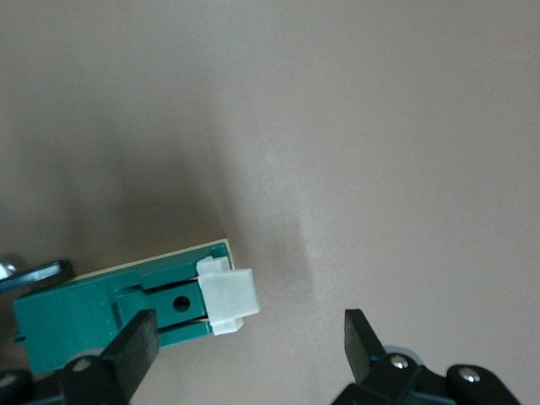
Question: Quick one: depth of the ribbed green rectangular load switch? In centimeters, please. Return JSON.
Answer: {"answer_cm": 18.1}

Question: L/R offset to the ribbed green rectangular load switch from the tips? In centimeters, please. Return JSON. Count right as positive.
Answer: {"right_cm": -10.0}

